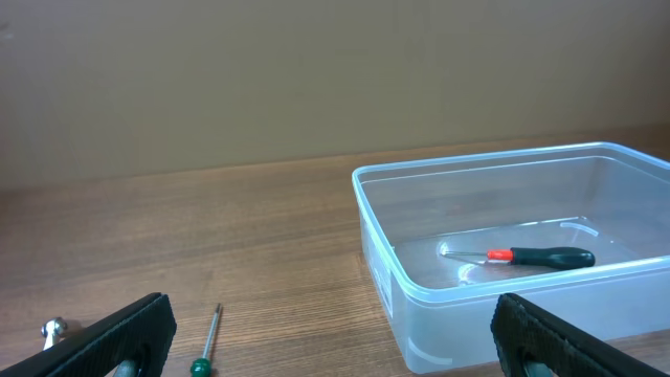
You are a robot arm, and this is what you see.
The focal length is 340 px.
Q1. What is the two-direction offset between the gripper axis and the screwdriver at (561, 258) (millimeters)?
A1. right by 227 millimeters / down by 139 millimeters

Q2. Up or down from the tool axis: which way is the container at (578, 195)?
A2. down

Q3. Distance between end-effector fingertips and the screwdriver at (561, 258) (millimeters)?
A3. 335 millimeters

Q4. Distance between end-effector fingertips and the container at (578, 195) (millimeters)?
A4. 413 millimeters

